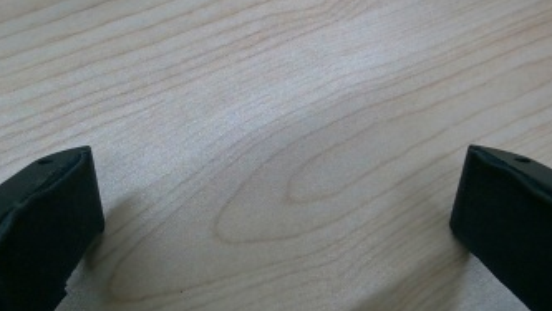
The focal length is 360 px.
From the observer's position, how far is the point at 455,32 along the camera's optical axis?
0.424 feet

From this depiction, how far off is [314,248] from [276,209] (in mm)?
14

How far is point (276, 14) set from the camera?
0.127 m

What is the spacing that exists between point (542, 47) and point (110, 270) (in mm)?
154

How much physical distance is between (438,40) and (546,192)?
7.8 centimetres

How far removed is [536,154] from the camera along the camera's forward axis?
0.111 m

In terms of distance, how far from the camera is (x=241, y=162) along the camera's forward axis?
0.103 metres

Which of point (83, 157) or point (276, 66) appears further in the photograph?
point (276, 66)

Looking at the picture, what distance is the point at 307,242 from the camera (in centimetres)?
9.4

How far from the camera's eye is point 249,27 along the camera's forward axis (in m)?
0.124

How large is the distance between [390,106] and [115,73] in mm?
87

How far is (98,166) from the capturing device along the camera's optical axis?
0.326 ft

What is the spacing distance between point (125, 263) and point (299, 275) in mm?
45

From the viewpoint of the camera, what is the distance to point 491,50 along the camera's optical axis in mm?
127

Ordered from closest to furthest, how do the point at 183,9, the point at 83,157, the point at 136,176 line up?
the point at 83,157 < the point at 136,176 < the point at 183,9

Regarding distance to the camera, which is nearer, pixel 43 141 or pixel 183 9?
pixel 43 141

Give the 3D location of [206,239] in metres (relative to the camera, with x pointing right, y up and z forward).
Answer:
(-0.018, -0.022, 0.093)

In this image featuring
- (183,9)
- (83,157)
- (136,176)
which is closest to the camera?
(83,157)

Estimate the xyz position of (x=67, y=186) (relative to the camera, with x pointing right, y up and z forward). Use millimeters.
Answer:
(-42, -6, 69)

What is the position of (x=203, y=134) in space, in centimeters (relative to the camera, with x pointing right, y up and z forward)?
(-2.2, 0.6, 10.6)

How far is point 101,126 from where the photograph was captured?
0.104 metres

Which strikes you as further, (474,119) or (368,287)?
(474,119)

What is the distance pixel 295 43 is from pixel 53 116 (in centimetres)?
8.0
